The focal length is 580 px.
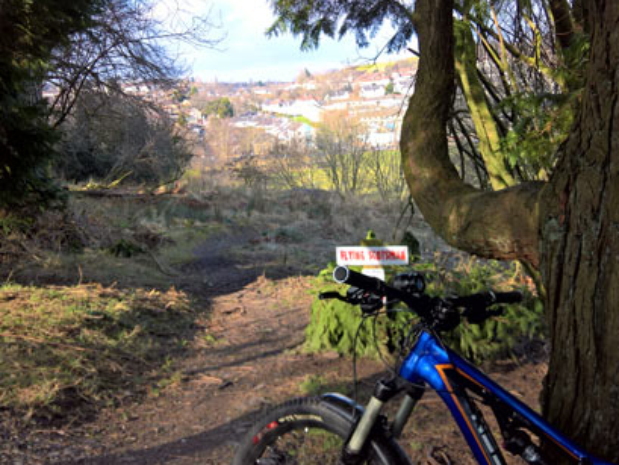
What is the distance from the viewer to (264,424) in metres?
2.11

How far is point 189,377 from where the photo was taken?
17.0ft

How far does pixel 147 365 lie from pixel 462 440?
3.02m

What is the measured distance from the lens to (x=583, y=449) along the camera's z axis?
1640 mm

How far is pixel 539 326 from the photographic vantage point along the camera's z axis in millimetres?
4929

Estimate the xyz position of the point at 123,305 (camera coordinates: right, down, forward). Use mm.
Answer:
(-2078, 814, 6606)

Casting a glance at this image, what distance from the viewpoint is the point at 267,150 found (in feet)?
79.6

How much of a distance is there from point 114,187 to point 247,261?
7.34m

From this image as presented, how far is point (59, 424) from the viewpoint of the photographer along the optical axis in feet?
13.2

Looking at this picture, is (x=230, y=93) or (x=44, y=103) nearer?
(x=44, y=103)

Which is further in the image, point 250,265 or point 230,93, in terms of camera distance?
point 230,93

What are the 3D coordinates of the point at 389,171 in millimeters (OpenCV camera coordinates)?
(2758, -2076, 19968)

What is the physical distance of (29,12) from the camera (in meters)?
7.80

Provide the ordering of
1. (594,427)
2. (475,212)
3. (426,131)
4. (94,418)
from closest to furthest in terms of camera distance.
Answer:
(594,427) → (475,212) → (426,131) → (94,418)

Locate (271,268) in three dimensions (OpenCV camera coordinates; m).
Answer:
(-0.67, 0.65, 10.49)

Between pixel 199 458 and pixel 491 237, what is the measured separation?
2277 mm

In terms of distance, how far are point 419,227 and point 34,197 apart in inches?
397

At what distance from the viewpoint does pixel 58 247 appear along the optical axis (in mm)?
9885

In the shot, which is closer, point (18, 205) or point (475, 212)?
point (475, 212)

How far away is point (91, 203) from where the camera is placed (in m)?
14.5

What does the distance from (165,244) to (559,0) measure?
10176mm

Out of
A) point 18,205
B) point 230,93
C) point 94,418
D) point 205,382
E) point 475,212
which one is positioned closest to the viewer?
point 475,212

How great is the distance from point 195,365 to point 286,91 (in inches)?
2368
